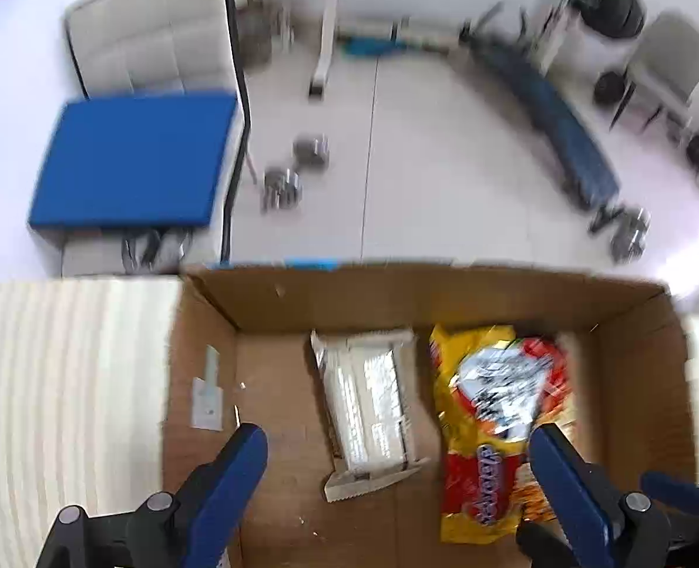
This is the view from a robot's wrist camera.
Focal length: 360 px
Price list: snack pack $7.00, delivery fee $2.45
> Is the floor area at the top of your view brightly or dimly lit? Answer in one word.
Brightly
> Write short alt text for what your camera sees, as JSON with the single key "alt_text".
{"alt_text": "Gripper fingers above an open cardboard box holding two packages, with exercise equipment in the background"}
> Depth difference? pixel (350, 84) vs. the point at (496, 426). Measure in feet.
4.4ft.
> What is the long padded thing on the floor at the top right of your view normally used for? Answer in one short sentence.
It is normally used to support a person while they exercise.
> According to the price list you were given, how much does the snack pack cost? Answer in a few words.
It costs $7.00
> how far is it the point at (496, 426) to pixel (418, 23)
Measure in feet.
7.0ft.
